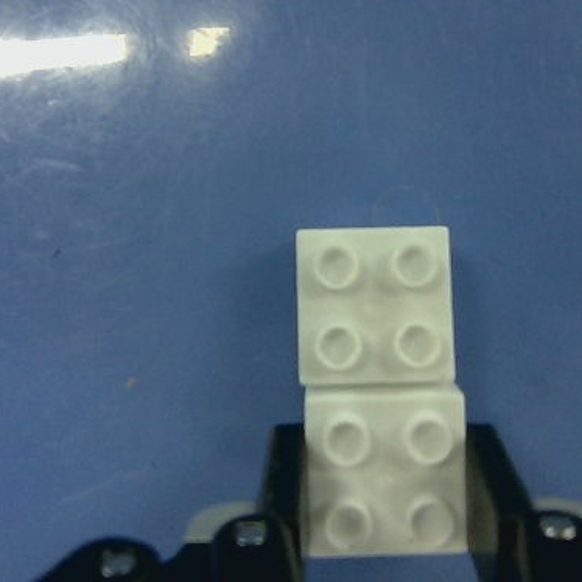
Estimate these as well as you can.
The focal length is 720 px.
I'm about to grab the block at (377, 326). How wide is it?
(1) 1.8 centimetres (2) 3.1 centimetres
(2) 3.1 centimetres
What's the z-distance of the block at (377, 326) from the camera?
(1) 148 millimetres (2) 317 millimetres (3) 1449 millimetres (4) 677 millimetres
(1) 148 millimetres
